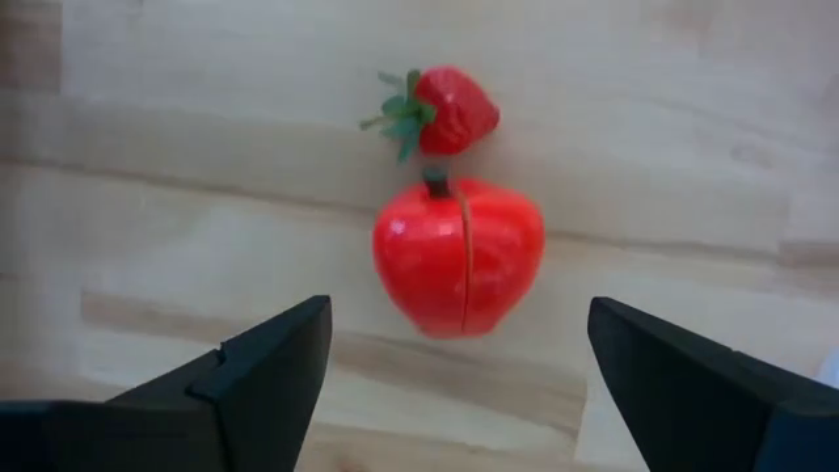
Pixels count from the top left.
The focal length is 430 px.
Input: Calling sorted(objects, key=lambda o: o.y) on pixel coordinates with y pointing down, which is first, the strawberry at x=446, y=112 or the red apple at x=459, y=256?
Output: the strawberry
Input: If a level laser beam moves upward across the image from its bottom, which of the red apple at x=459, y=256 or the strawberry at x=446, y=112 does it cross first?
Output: the red apple
